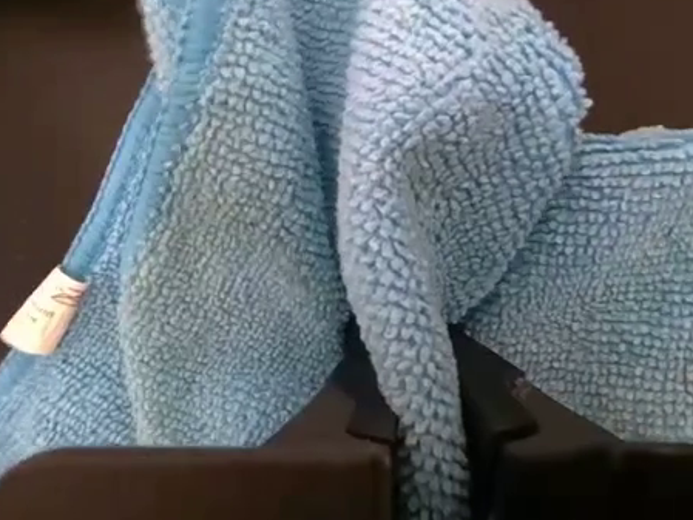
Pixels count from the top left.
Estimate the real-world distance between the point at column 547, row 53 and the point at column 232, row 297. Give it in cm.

7.3 cm.

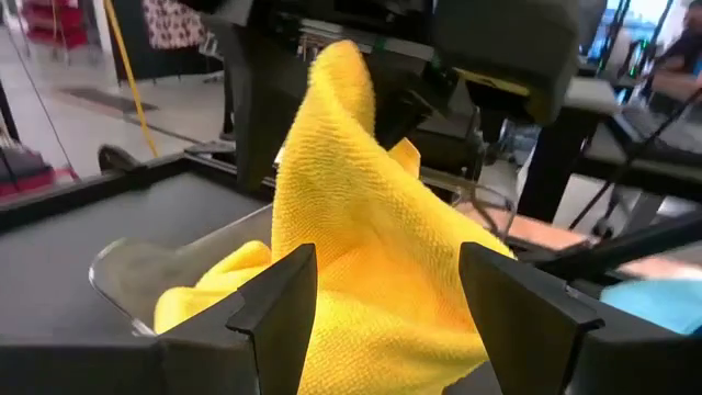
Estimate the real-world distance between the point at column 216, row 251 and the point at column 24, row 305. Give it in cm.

17.4 cm.

